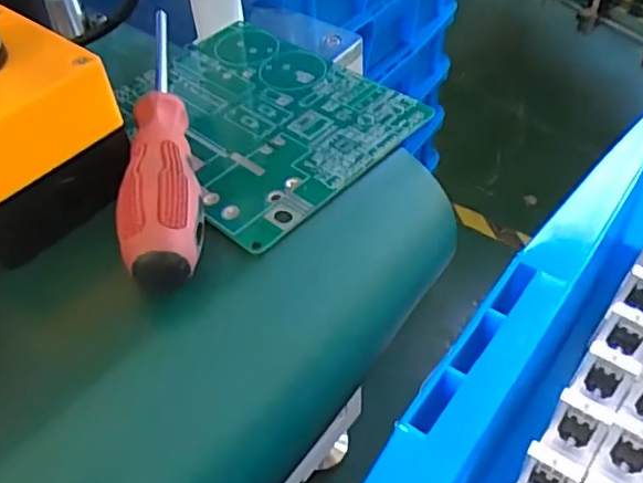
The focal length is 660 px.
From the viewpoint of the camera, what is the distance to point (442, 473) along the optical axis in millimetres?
268

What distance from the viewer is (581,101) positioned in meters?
1.685

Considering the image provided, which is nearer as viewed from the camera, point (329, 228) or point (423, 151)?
point (329, 228)

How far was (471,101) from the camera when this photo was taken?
187.1 cm

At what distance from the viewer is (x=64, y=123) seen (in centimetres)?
25.6

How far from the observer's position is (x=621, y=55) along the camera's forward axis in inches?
61.98

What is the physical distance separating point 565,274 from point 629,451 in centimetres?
8.9

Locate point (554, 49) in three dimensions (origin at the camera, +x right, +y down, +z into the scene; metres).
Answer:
(0.595, -0.492, 1.690)

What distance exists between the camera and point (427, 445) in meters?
0.274

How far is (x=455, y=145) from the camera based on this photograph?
191.4 centimetres

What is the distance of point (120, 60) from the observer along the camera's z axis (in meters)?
0.380

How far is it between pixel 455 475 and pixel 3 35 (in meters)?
0.254

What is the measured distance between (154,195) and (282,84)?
12.6 centimetres

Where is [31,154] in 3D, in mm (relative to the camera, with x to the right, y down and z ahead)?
(-109, -33, 249)

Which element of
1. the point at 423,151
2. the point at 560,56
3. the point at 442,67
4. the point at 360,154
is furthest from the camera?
the point at 560,56

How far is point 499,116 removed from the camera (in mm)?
1836

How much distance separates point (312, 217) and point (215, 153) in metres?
0.063

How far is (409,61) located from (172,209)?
84.3cm

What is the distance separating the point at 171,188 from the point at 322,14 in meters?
0.608

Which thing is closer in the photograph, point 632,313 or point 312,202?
point 312,202

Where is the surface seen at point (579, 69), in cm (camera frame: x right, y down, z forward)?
(65.0, -43.4, 166.5)

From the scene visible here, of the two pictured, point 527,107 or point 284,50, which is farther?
point 527,107

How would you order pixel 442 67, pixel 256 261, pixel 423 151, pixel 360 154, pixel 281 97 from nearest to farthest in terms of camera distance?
pixel 256 261
pixel 360 154
pixel 281 97
pixel 442 67
pixel 423 151
